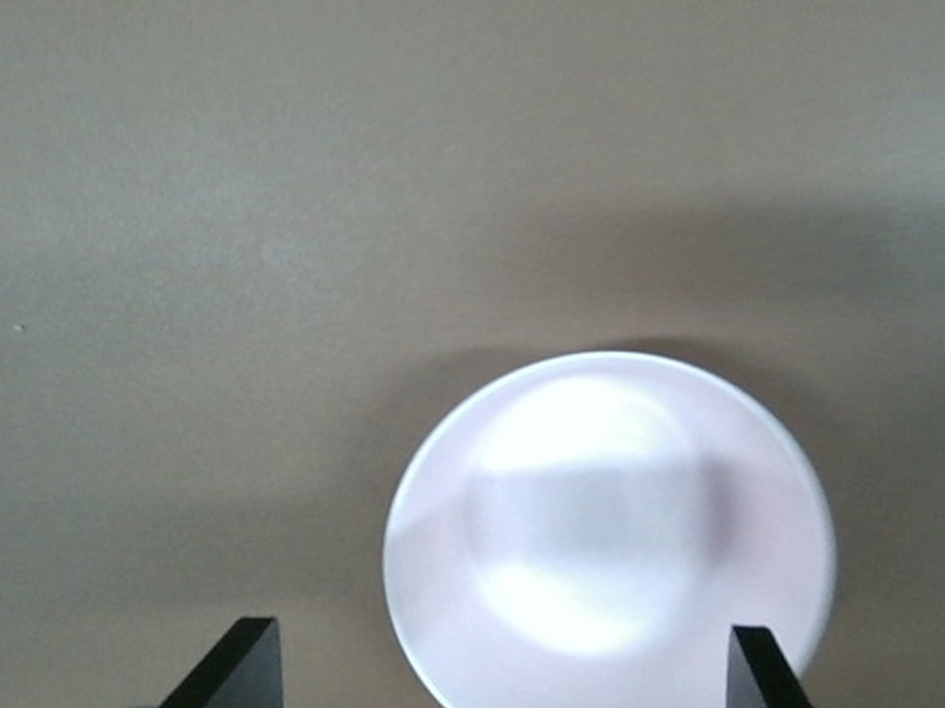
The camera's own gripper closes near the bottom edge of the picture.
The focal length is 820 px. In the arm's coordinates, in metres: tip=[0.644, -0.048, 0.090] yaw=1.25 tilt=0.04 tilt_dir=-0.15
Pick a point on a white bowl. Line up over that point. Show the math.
White bowl: pixel (606, 507)
Spot straight below the gripper: (520, 540)
Error right in the picture ≈ 0.026 m
Error up in the picture ≈ 0.010 m
Picture right, in the arm's axes = (cos(yaw), sin(yaw)) = (cos(1.25), sin(1.25)) = (0.315, 0.949)
Picture up, in the arm's axes = (-sin(yaw), cos(yaw)) = (-0.949, 0.315)
Move = error right · picture right + error up · picture up = 0.026 · (0.315, 0.949) + 0.010 · (-0.949, 0.315) = (-0.001, 0.028) m
New position = tip + move = (0.644, -0.048) + (-0.001, 0.028) = (0.643, -0.020) m
Length of the move = √((-0.001)² + 0.028²) = 0.028 m
Lined up to begin with (within 0.02 m)? 0.028 ≥ 0.02, so no
